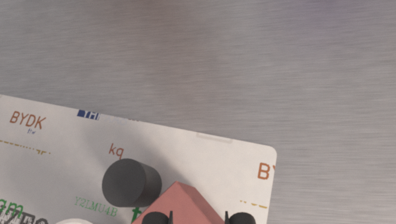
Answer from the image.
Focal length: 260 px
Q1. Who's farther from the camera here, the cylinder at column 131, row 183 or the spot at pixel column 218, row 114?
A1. The spot at pixel column 218, row 114

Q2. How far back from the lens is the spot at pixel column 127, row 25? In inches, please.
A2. 15.6in

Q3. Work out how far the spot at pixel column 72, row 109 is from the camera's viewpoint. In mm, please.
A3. 361mm

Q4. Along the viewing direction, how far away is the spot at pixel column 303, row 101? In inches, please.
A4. 12.0in

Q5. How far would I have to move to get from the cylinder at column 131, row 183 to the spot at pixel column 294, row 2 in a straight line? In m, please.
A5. 0.308m

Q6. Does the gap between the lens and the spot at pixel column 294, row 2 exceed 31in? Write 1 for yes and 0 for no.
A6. 0

